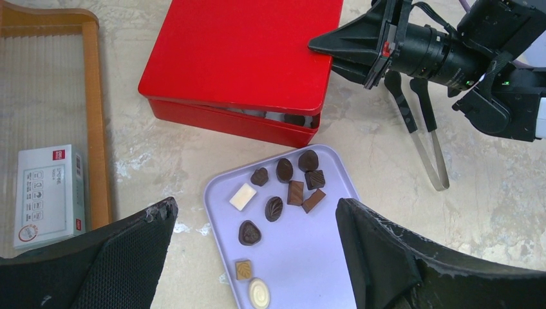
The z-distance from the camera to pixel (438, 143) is 0.51m.
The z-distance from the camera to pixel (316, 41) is 0.32m.
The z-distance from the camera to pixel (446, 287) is 0.06m.
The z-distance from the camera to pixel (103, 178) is 0.35m.
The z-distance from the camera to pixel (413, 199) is 0.46m.
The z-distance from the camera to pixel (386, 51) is 0.30m.
